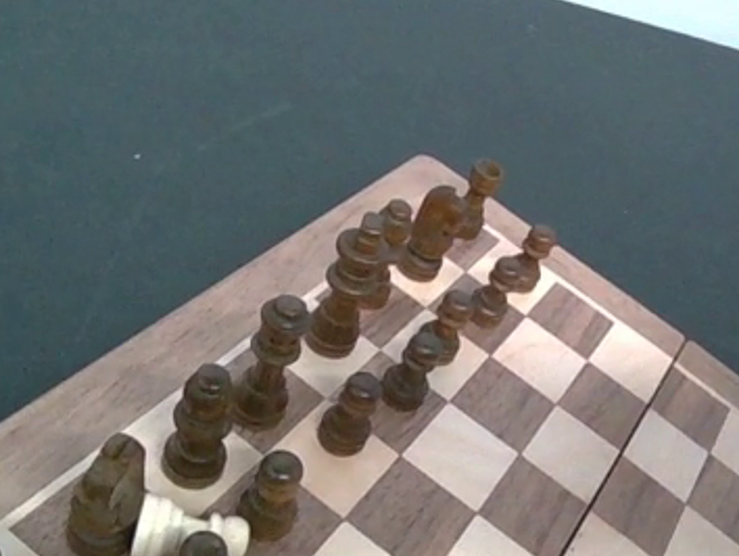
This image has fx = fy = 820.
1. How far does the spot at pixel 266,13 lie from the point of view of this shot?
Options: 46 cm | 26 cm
46 cm
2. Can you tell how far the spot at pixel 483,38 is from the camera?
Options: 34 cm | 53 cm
53 cm
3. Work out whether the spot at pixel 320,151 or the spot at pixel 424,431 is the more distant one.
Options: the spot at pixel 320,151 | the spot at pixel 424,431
the spot at pixel 320,151
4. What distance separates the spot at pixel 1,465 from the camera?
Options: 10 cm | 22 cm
22 cm
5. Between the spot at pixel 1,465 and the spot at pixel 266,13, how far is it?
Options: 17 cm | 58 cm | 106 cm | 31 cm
31 cm
